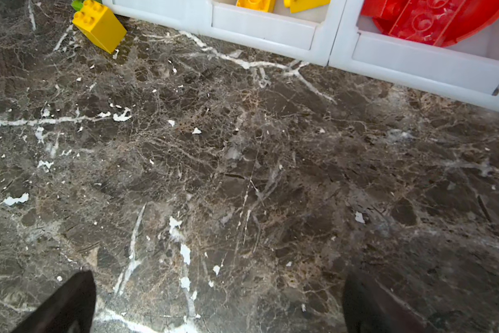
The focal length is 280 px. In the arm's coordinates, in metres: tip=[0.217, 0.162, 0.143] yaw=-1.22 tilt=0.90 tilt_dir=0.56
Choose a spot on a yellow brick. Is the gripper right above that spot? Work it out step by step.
Yellow brick: at (100, 24)
Going straight down, the gripper lands at: (258, 268)
Offset right in the picture ≈ -0.144 m
Offset up in the picture ≈ 0.217 m
Picture right, in the arm's axes = (cos(yaw), sin(yaw)) = (cos(-1.22), sin(-1.22)) = (0.344, -0.939)
Picture up, in the arm's axes = (-sin(yaw), cos(yaw)) = (0.939, 0.344)
Move = offset right × picture right + offset up × picture up = -0.144 × (0.344, -0.939) + 0.217 × (0.939, 0.344) = (0.154, 0.210) m
Goal = tip + move = (0.217, 0.162) + (0.154, 0.210) = (0.371, 0.372) m
Length of the move = √(0.154² + 0.210²) = 0.260 m
Lined up (within 0.02 m)? 0.260 ≥ 0.02, so no
